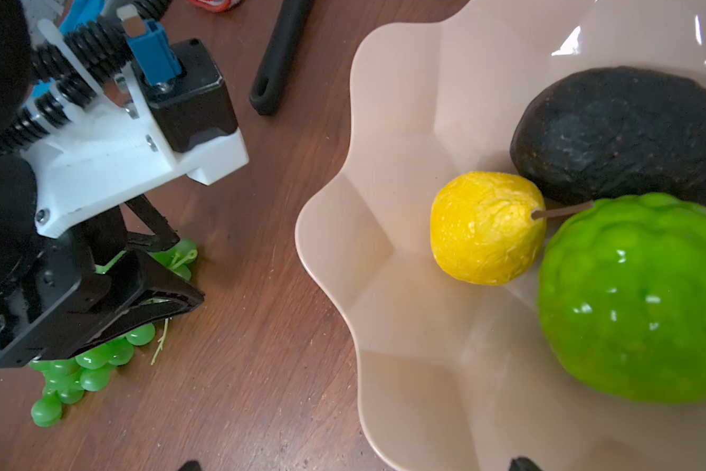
To turn away from the bumpy green ball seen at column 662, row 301, should the wrist camera pan right or left? Left
Suppose wrapping paper unrolled sideways across the frame reached the blackish avocado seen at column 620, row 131 first and the yellow lemon second. Which edge, left or right, did it start at? Right
Imagine showing someone this image flipped left-to-right; which object would they see farther right, the yellow lemon or the bumpy green ball? The yellow lemon
If you ran np.fliplr on the photo, which side would the blackish avocado appear on, right or left? Left
If a waterline drawn on the image rose steadily from its bottom edge, which of the yellow lemon or the bumpy green ball would it reach last? The yellow lemon
